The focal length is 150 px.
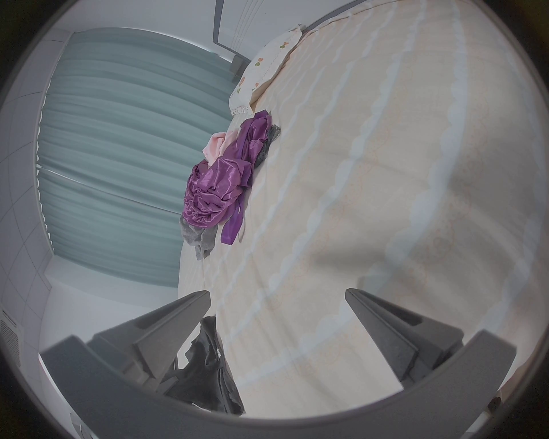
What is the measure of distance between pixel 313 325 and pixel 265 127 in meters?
0.359

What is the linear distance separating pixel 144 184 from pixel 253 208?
1.713 m

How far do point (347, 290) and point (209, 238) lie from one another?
397mm

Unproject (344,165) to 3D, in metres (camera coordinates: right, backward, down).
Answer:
(0.067, -0.128, -0.052)

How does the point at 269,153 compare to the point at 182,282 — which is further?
the point at 182,282

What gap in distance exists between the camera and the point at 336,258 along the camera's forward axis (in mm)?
114

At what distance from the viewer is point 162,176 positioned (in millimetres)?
1296

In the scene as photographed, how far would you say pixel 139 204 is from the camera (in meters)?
1.330

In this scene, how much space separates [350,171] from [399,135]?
53 millimetres

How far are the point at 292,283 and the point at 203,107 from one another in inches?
63.46

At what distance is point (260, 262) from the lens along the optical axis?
199mm

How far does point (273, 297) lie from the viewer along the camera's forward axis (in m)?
0.160

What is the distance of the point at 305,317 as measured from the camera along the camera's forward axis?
0.119 metres

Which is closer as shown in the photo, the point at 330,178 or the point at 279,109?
the point at 330,178

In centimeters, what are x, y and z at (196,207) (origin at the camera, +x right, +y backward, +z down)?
(-20.2, -35.7, -3.1)

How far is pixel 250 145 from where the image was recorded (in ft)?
0.911

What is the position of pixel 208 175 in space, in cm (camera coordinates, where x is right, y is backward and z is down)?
(-15.0, -31.3, -9.9)

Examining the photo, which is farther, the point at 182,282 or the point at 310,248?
the point at 182,282

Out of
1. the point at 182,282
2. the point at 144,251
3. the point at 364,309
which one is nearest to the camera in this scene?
the point at 364,309

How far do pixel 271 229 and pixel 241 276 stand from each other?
0.099m

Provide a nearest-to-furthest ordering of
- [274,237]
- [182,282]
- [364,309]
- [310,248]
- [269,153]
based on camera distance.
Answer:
1. [364,309]
2. [310,248]
3. [274,237]
4. [269,153]
5. [182,282]

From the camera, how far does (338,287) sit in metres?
0.105

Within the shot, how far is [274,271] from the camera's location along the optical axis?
0.562ft
